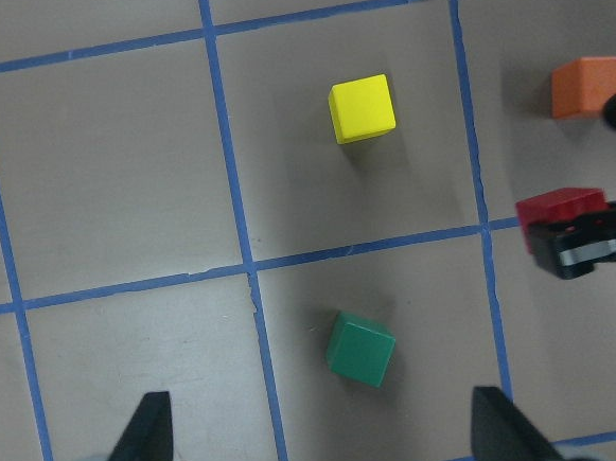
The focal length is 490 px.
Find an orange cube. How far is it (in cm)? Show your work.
Pixel: (584, 83)
Edge pixels: (583, 57), (583, 117)
Span in the image = 117 - 57 = 60 px
Actual span ≈ 5.4 cm
Depth = focal length · actual span / span in the image = 490 · 5.4 / 60 = 44.1 cm
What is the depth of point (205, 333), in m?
0.501
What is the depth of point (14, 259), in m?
0.497
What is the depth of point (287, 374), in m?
0.504
